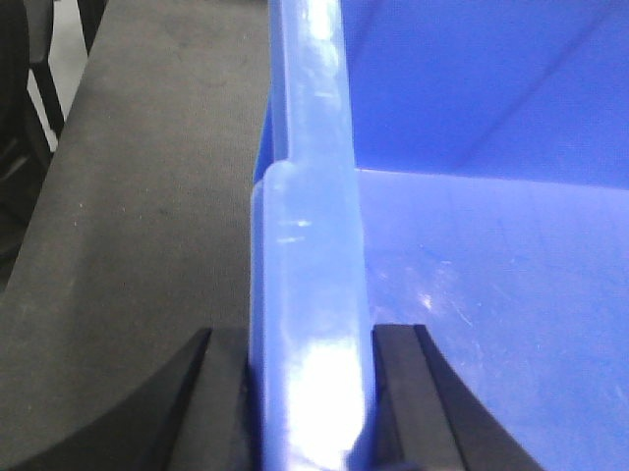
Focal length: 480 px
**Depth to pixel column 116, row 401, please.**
42 centimeters

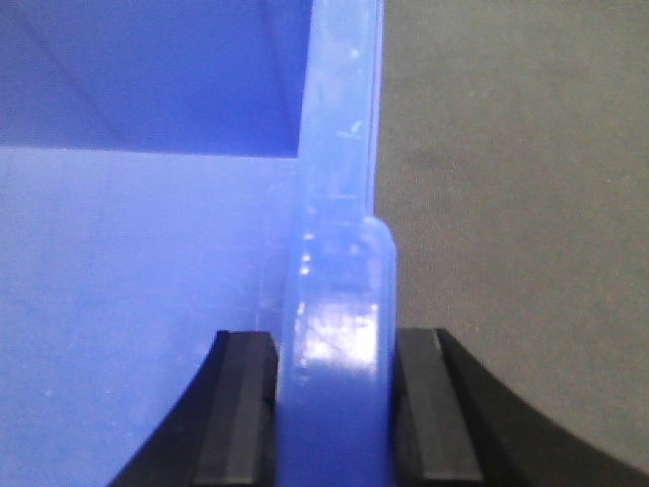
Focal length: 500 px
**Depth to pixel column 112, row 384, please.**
27 centimeters

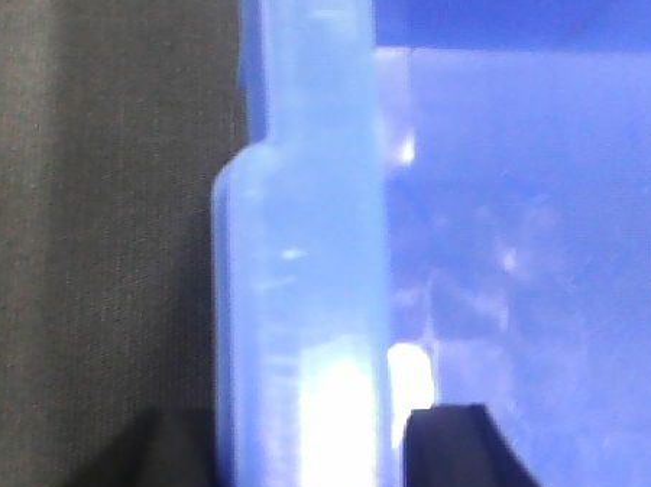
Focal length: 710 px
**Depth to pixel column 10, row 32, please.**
29 centimeters

